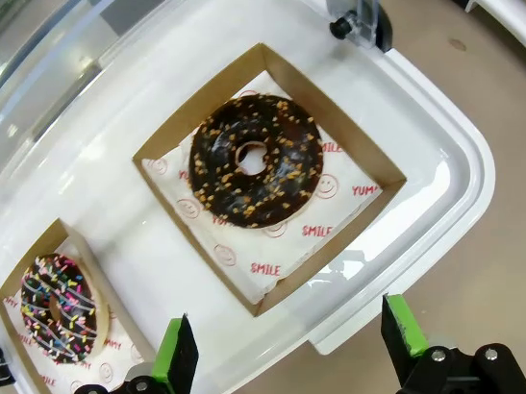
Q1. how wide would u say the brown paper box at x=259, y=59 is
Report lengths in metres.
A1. 0.131

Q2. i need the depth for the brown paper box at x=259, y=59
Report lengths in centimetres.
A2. 24.0

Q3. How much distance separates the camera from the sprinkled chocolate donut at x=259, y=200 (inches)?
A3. 8.3

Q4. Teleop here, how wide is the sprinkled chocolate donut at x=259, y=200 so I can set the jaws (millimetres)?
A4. 88

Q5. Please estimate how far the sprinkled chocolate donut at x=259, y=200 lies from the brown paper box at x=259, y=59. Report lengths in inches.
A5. 4.2

